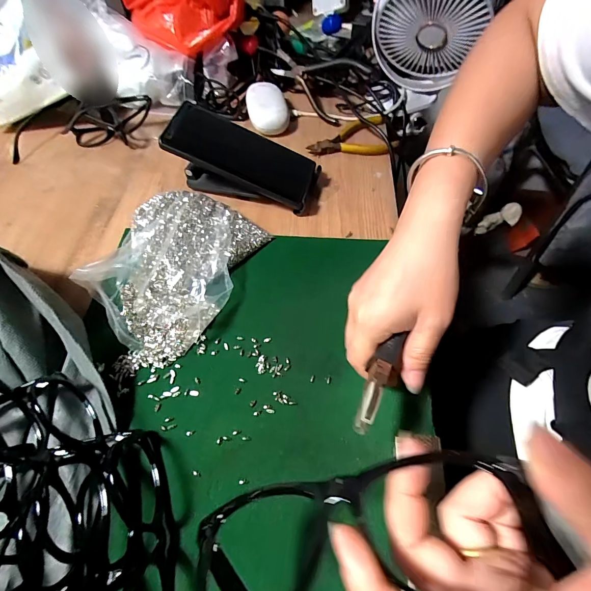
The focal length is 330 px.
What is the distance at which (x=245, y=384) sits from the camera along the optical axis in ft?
0.934

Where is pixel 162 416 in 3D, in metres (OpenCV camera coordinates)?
(-0.108, 0.098, 0.271)

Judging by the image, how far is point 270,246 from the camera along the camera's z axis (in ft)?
1.179

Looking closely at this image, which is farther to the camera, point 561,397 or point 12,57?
point 12,57

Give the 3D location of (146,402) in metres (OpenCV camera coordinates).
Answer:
(-0.123, 0.089, 0.277)

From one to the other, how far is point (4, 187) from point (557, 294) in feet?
5.002

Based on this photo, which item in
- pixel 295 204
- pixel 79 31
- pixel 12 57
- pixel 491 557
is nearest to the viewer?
pixel 491 557

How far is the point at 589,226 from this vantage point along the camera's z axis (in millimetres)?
893

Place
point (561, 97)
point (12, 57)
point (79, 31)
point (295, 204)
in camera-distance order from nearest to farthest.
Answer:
point (561, 97)
point (295, 204)
point (12, 57)
point (79, 31)

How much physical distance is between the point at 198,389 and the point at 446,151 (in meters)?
0.262

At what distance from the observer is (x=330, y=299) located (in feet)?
1.060

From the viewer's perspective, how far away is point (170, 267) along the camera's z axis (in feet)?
1.068

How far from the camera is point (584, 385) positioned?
0.927 ft

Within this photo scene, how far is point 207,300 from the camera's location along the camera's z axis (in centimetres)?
32.0

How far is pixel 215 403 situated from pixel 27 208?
1.116ft

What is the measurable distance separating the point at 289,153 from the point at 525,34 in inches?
9.35

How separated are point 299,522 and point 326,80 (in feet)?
1.753

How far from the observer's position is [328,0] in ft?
2.124

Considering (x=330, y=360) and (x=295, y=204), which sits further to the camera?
(x=295, y=204)

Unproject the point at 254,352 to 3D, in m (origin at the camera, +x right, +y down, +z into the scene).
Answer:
(-0.037, 0.051, 0.299)

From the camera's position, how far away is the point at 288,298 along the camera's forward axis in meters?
0.328

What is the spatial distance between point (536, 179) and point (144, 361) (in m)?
1.704

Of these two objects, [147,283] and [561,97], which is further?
[147,283]
